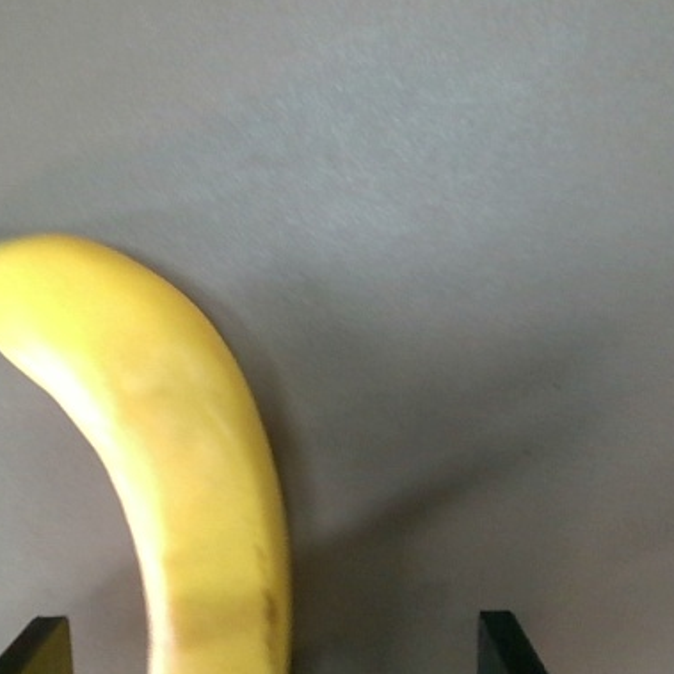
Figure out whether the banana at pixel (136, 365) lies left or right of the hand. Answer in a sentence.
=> To reach the banana at pixel (136, 365), the hand has to go left.
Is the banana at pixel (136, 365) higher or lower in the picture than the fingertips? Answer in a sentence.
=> The banana at pixel (136, 365) is higher in the picture.
